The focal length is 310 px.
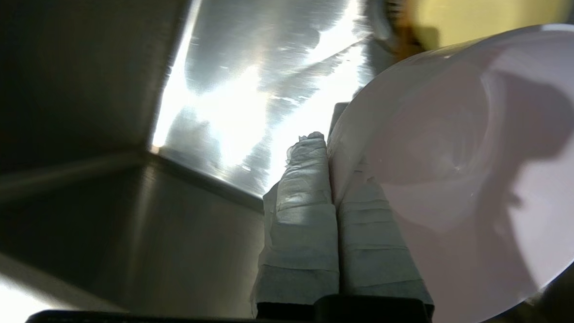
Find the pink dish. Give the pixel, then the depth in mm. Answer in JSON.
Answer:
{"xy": [471, 172], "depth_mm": 172}

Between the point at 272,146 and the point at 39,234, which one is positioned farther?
the point at 272,146

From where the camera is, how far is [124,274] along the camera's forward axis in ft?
0.77

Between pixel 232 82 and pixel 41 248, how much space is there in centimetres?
23.4

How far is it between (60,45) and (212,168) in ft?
0.60

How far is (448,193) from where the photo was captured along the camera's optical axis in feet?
0.58

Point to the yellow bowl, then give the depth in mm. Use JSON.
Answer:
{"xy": [471, 11], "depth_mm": 289}

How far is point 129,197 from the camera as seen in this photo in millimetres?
310

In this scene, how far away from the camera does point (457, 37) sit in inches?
11.64

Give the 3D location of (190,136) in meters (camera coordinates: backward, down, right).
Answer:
(-0.380, -0.031, -0.115)

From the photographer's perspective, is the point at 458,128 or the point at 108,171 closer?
the point at 458,128

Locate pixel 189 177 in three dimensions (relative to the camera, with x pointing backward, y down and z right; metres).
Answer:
(-0.371, 0.018, -0.114)

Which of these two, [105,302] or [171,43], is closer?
[105,302]

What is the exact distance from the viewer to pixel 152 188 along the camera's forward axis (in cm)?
33.5

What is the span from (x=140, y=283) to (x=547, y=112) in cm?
27.2

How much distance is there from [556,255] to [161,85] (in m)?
0.39

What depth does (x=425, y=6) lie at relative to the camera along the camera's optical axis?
0.983ft

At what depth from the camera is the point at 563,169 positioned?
5.79 inches

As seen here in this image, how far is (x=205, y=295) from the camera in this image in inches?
9.56
